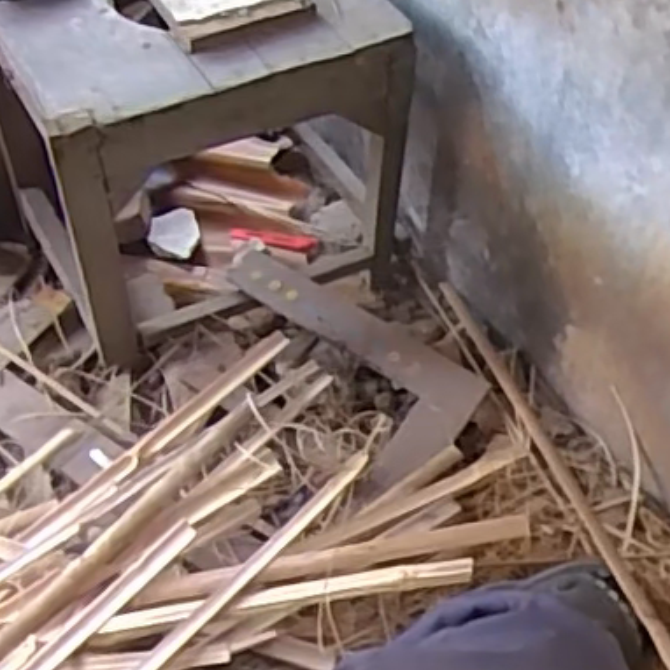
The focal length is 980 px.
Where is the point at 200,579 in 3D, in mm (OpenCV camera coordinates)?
(-139, 253, 1034)

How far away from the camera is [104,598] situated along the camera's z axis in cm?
102.6

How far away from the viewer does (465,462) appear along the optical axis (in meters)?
1.183

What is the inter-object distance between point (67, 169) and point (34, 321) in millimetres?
327

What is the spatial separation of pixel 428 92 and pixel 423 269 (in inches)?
11.36

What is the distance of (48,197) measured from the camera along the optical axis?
1.387m

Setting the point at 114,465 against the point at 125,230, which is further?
the point at 125,230

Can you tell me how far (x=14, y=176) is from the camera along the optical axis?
1.371 metres

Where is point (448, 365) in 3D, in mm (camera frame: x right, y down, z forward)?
(142, 38, 1240)

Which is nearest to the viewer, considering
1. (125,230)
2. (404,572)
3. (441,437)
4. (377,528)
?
(404,572)

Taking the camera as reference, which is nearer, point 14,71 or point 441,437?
point 14,71

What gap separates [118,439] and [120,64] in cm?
44.9

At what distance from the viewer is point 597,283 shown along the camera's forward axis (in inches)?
43.13

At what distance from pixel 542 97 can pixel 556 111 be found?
24mm

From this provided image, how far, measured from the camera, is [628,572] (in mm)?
1087

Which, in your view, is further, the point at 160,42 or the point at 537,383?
the point at 537,383

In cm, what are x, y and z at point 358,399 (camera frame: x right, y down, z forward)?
(3.1, 8.2, 127.9)

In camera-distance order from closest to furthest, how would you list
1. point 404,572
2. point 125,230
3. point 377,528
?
point 404,572
point 377,528
point 125,230

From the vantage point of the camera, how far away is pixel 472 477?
116.0cm

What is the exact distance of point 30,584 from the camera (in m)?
1.032

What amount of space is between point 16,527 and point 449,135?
2.278ft

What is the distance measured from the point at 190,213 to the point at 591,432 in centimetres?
65.8

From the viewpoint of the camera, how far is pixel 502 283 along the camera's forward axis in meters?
1.268
